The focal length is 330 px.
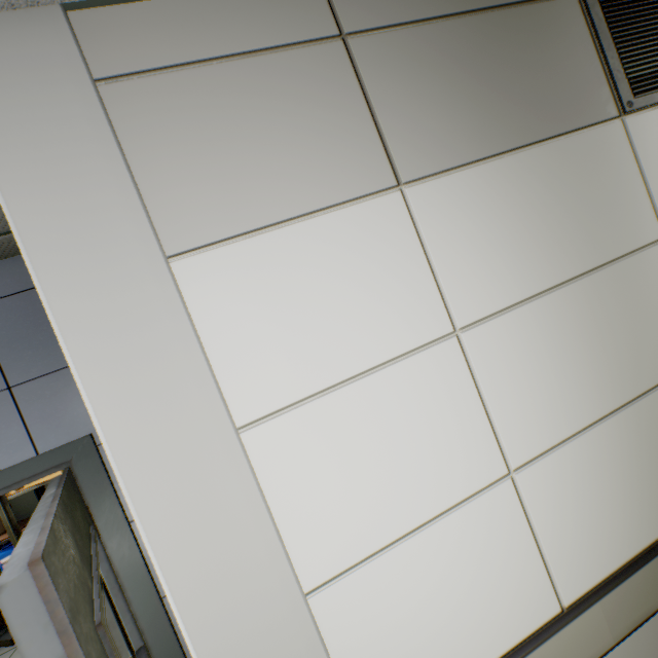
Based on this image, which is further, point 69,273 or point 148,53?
point 148,53

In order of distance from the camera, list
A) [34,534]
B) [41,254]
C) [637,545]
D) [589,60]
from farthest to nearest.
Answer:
[589,60]
[637,545]
[34,534]
[41,254]

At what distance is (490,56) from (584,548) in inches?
68.4

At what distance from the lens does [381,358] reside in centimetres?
100

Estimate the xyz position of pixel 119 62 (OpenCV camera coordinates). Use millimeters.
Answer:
(-563, -718, 886)

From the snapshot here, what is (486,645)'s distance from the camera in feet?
3.36

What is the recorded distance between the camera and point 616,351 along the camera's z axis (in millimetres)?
1205

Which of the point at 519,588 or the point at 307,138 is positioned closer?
the point at 307,138

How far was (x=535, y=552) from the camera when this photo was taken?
3.55 feet

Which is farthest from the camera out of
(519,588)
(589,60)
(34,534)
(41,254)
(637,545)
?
(589,60)

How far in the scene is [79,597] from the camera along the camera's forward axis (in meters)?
0.82

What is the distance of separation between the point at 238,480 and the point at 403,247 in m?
0.83

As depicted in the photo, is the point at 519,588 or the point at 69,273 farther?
the point at 519,588

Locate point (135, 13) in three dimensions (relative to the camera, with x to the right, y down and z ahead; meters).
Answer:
(-0.53, -0.86, 0.90)

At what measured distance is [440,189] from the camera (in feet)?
3.55

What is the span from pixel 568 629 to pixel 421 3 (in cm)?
208

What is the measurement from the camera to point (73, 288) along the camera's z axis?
80 cm

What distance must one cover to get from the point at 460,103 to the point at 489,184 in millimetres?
292

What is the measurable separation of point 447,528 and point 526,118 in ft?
4.66

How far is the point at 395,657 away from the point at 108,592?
4.79 ft

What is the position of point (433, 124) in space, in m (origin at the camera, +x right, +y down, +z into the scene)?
(0.35, -0.68, 1.09)

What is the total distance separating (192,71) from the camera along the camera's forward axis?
3.04 feet

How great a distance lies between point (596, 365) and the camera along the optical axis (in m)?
1.18
